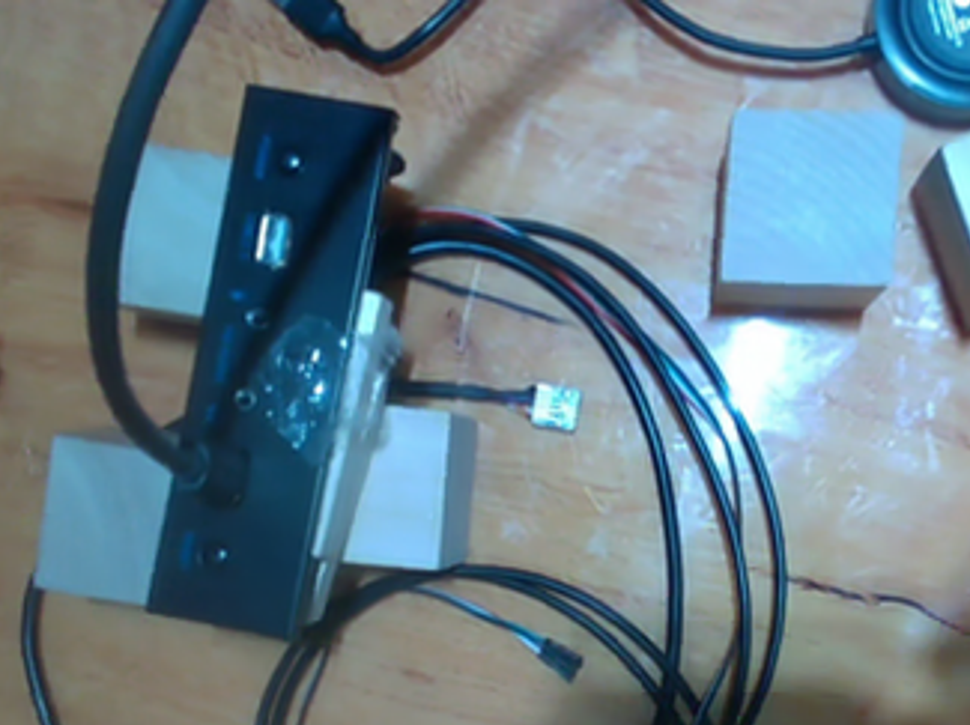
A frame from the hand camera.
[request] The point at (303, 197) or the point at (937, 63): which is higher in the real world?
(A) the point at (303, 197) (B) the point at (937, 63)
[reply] (A)
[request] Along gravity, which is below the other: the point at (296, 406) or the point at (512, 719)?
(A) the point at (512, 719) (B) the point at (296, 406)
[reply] (A)
